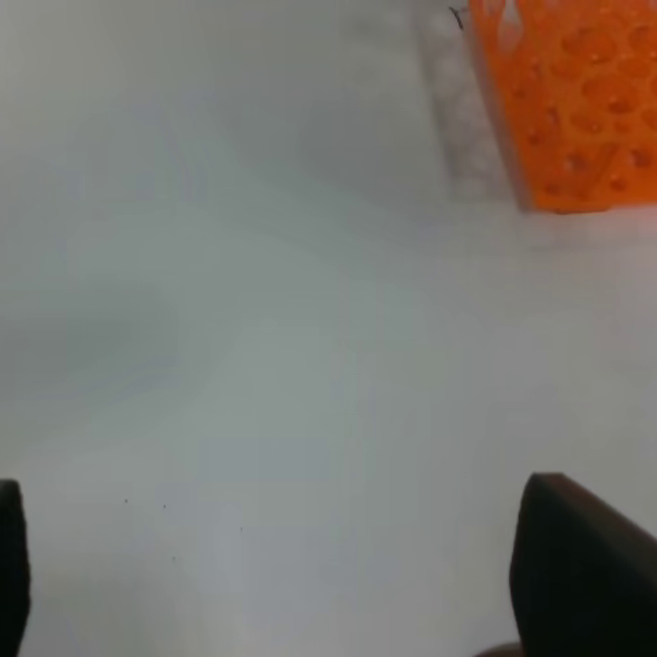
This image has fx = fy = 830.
Prompt: How far would my fingertips travel in a straight line to get to the rack at pixel <585, 96>?
A. 36.7 centimeters
B. 19.3 centimeters
Response: A

